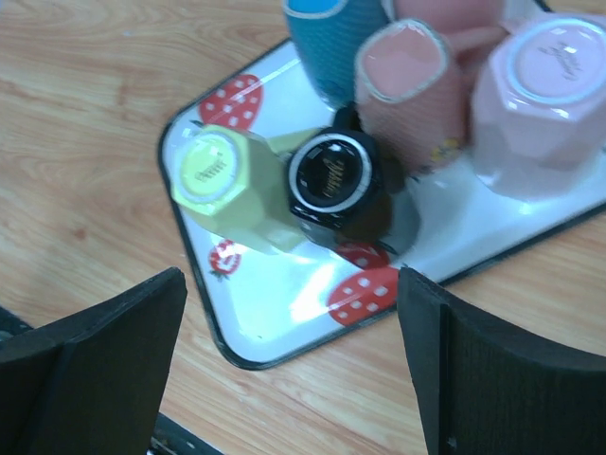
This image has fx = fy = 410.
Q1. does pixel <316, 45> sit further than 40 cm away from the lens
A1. No.

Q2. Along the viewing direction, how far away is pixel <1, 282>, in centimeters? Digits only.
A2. 48.6

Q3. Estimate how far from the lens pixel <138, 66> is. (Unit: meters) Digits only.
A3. 0.472

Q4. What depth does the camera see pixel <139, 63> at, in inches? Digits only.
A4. 18.6

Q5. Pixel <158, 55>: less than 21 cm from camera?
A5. No.

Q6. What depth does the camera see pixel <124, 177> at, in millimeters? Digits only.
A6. 446

